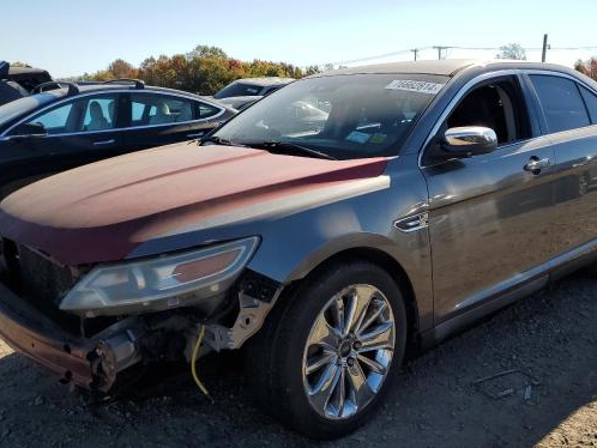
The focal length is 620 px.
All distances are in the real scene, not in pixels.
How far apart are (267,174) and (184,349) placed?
2.88 ft

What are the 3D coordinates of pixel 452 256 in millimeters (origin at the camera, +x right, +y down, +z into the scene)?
(774, 166, 3072)

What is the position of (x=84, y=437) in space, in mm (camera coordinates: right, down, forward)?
(-976, 978, 2881)

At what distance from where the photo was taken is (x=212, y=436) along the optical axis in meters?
2.85

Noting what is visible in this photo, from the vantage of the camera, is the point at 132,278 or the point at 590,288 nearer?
the point at 132,278

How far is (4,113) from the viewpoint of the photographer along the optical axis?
6831 mm

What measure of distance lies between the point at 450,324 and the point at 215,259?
1.42 m

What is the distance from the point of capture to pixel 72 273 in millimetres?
2496

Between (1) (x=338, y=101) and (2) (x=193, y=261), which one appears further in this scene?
(1) (x=338, y=101)

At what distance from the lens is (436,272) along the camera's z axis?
9.87 ft

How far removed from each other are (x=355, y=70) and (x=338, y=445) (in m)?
2.36

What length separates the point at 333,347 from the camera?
8.80 ft

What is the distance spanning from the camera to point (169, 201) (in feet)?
8.47

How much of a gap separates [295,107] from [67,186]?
1.46 m

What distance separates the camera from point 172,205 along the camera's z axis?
254 cm

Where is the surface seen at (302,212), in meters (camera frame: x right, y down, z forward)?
(0.02, -0.05, 2.56)

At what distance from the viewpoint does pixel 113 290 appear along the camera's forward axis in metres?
2.31

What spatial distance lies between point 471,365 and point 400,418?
72 centimetres

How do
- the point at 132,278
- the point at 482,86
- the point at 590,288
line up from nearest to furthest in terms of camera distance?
the point at 132,278
the point at 482,86
the point at 590,288

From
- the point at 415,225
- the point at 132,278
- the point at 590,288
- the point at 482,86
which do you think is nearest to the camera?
the point at 132,278

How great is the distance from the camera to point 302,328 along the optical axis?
250cm

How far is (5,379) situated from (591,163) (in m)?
3.76
